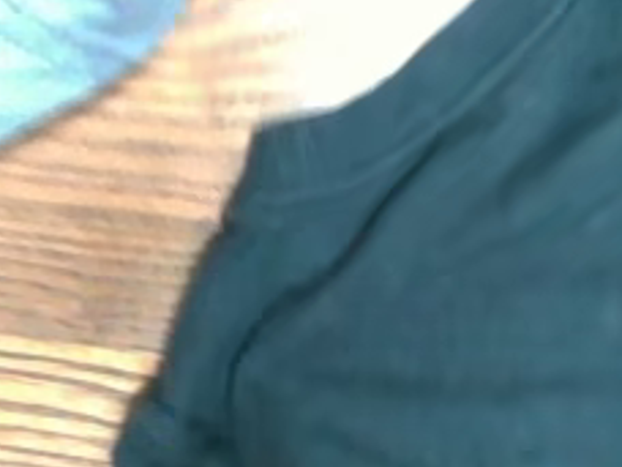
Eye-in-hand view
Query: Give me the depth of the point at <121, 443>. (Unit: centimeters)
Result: 26.4cm
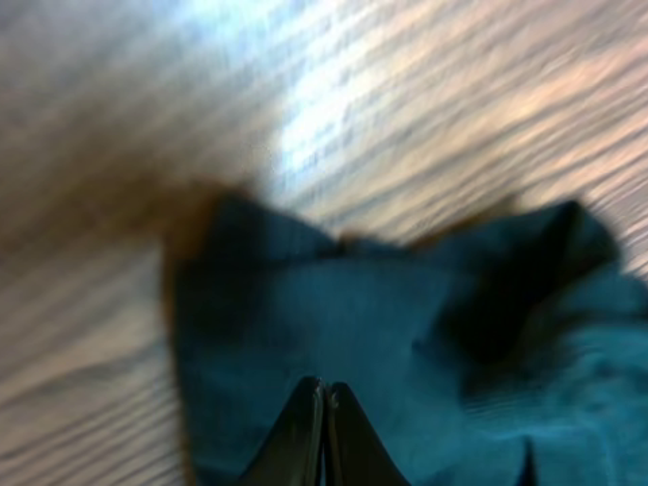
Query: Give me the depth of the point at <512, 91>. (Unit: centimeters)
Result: 13.3cm
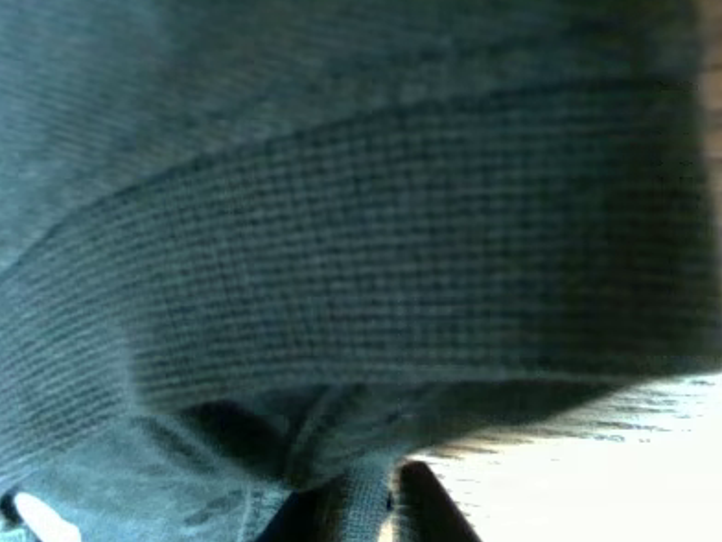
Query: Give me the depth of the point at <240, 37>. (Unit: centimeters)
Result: 6.9cm
